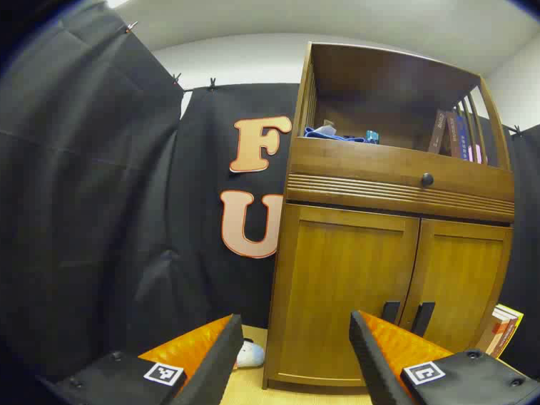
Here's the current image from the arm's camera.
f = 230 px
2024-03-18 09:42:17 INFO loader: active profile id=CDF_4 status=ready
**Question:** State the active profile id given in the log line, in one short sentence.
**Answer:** The active profile id is CDF_4.

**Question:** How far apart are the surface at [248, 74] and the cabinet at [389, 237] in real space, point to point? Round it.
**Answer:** About 54 in.

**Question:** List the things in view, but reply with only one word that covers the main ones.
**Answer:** Furnishings

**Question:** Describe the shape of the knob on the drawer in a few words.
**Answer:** Round

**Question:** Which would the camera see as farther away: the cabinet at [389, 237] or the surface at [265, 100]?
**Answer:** The surface at [265, 100].

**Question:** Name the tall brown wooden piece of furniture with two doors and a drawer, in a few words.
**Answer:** A wooden cabinet

